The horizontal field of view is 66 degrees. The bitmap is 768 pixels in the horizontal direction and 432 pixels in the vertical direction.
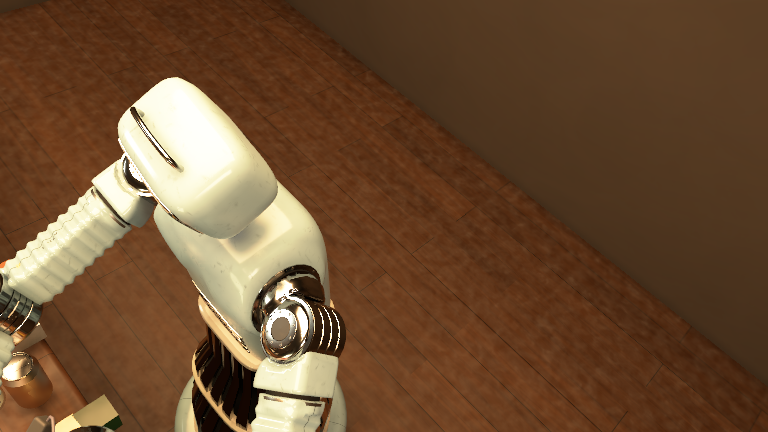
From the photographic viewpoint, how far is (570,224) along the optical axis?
2.567 m

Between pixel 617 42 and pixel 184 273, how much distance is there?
1.721 metres

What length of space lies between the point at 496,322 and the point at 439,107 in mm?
1109

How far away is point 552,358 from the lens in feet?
7.065

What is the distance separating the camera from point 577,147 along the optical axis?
235.3cm

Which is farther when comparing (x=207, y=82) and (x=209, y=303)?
(x=207, y=82)

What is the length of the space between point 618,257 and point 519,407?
84.1 centimetres

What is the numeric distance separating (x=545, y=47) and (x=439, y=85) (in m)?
0.613

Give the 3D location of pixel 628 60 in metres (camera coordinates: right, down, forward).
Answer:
(0.846, -0.538, 2.035)

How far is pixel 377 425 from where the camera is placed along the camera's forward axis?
74.15 inches

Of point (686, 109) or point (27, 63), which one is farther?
point (27, 63)

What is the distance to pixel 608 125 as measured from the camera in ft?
7.244

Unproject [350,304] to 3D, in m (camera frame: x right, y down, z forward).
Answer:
(-0.122, 0.323, 2.144)

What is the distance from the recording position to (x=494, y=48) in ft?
7.931

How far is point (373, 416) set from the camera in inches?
74.78

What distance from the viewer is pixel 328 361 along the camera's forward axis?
2.696ft

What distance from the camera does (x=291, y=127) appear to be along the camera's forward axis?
104.97 inches

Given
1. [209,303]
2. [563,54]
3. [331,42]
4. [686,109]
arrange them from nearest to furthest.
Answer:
[209,303] < [686,109] < [563,54] < [331,42]

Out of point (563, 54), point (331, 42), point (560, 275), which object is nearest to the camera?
point (563, 54)

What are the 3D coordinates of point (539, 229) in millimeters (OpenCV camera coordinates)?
(673, 58, 2545)

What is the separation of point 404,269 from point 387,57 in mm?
1171

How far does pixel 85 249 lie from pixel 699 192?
6.432 ft

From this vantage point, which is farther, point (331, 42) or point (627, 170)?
point (331, 42)
